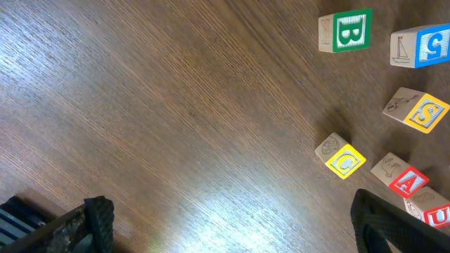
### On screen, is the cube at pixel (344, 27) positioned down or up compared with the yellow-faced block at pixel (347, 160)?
Up

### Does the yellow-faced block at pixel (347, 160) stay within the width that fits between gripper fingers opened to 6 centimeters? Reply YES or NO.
YES

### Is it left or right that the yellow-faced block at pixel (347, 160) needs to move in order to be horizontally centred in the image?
Left

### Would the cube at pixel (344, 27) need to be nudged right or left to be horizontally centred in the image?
Left

